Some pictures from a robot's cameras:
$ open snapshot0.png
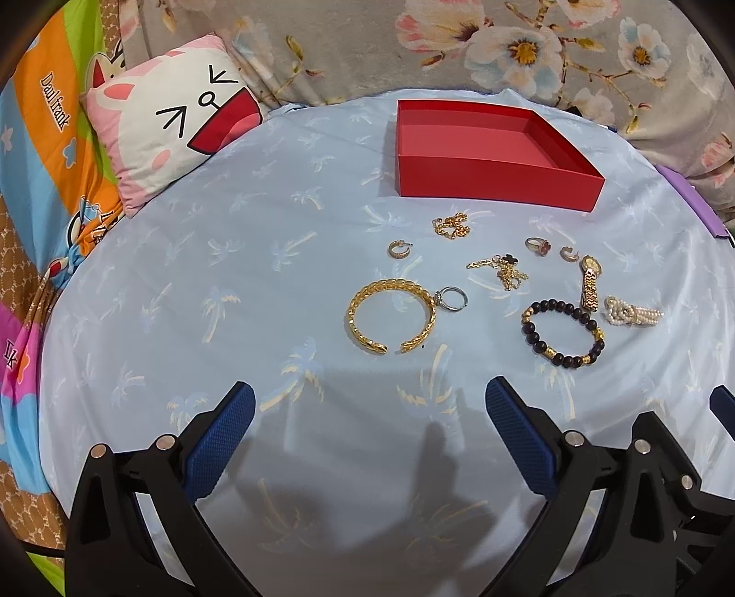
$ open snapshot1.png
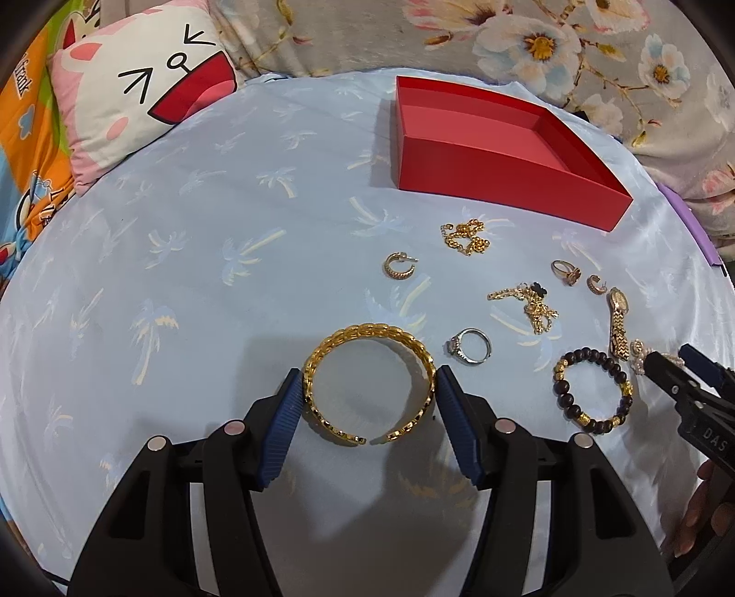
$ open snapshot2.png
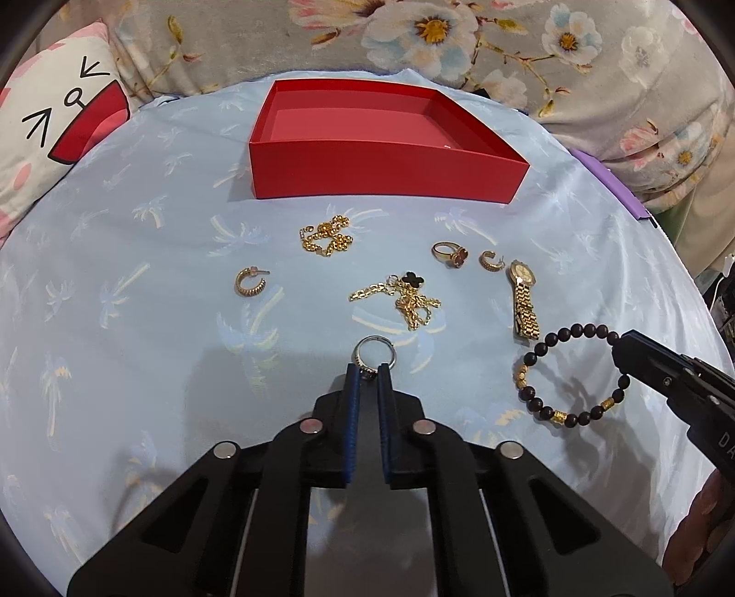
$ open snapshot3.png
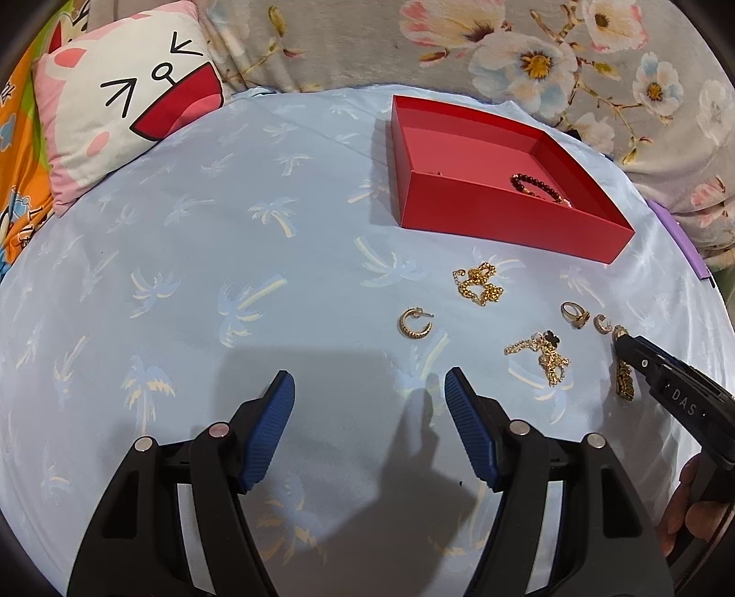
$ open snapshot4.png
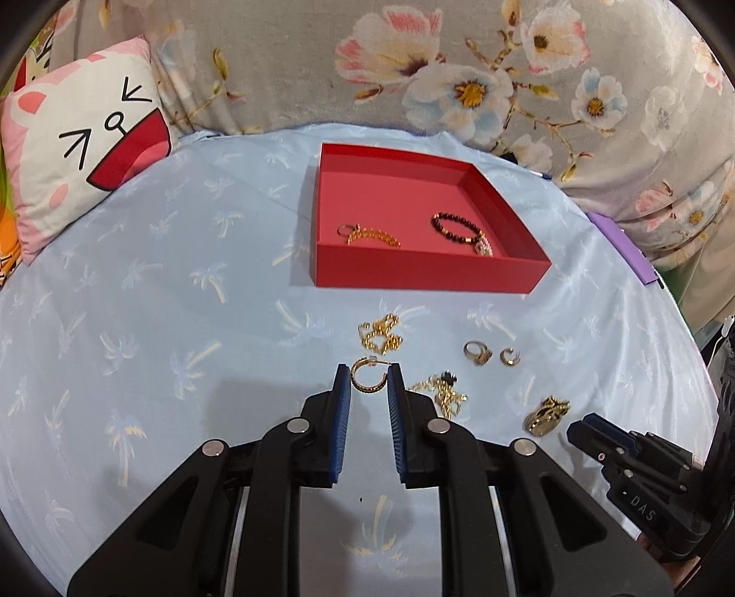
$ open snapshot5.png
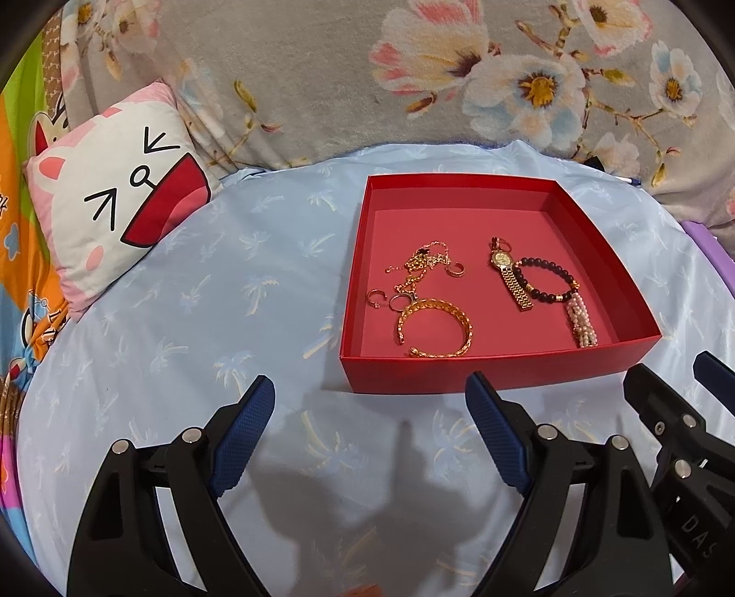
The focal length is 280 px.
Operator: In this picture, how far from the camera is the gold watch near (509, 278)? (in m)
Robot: 0.237 m
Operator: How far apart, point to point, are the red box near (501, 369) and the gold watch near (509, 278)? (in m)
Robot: 0.119 m
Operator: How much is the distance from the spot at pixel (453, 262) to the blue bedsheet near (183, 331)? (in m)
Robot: 0.277 m
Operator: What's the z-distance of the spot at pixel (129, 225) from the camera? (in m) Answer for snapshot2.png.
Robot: 0.166 m
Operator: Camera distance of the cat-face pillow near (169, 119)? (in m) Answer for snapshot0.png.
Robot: 0.340 m
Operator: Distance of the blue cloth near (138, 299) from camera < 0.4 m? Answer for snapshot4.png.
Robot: yes
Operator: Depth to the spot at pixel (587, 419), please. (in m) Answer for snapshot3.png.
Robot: 0.122 m
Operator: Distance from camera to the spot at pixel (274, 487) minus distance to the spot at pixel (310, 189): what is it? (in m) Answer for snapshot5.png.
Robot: -0.234 m
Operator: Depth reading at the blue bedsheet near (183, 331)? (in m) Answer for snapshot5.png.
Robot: 0.240 m
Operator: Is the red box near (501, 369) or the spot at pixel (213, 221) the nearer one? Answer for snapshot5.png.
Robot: the red box near (501, 369)
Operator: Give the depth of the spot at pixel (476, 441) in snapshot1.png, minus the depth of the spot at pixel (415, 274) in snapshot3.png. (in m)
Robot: -0.111 m
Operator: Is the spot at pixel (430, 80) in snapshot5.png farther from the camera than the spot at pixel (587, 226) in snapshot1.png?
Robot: yes
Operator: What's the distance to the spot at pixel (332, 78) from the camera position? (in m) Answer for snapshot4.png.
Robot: 0.397 m
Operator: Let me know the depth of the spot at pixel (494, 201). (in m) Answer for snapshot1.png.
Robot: 0.212 m
